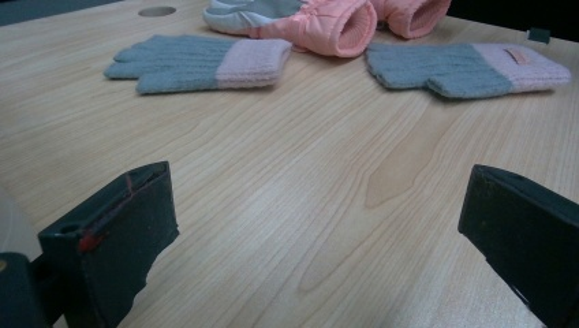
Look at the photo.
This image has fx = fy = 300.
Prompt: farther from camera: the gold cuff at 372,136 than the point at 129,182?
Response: I don't see the gold cuff anywhere in the frame.

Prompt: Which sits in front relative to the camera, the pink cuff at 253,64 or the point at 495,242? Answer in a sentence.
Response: The point at 495,242 sits closer.

